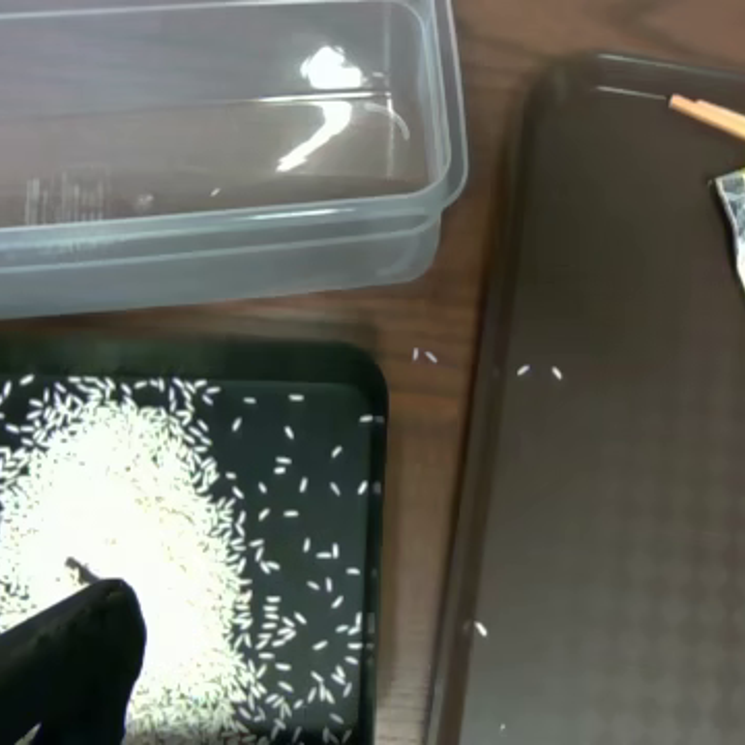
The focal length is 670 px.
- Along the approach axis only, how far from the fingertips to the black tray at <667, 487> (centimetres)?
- About 19.7 centimetres.
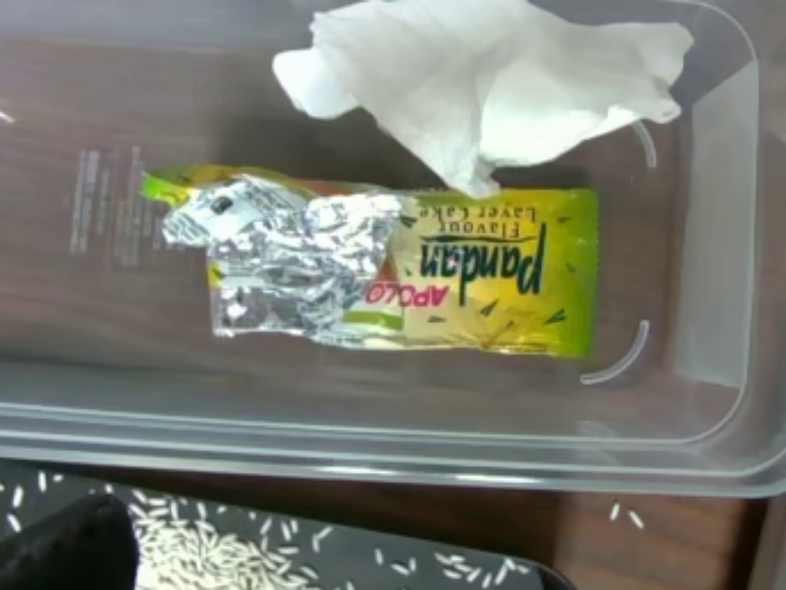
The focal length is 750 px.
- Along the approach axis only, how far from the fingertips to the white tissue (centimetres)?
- About 13.7 centimetres.
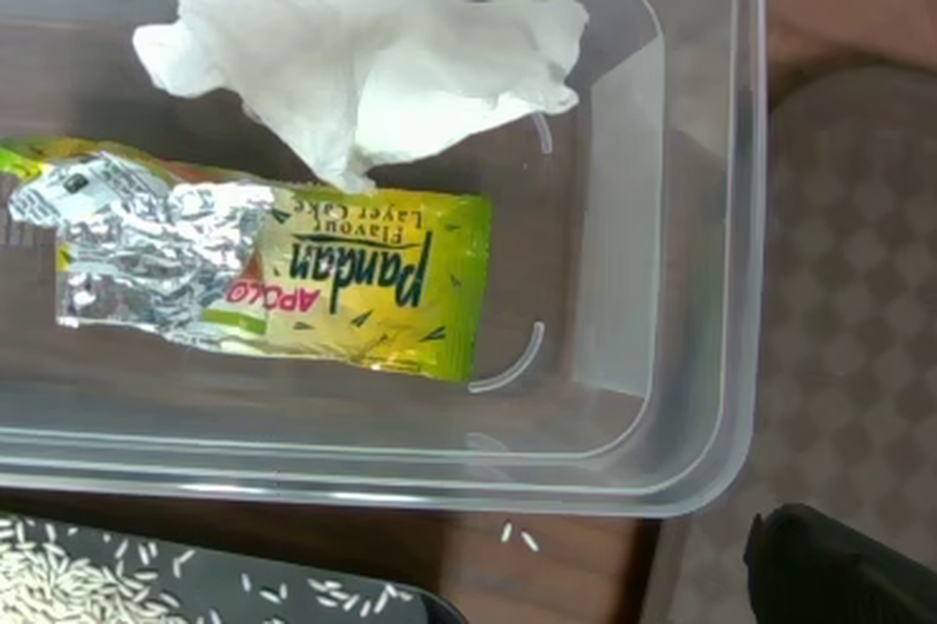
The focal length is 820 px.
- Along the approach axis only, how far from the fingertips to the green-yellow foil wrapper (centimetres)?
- About 14.3 centimetres.
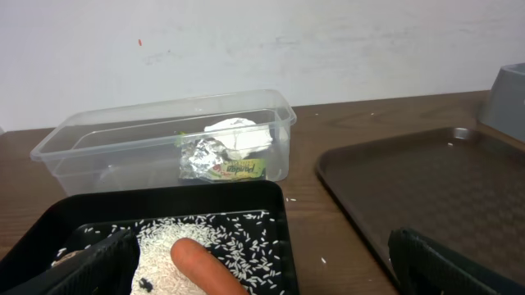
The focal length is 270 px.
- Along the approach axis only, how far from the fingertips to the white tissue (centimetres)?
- About 23.2 centimetres.
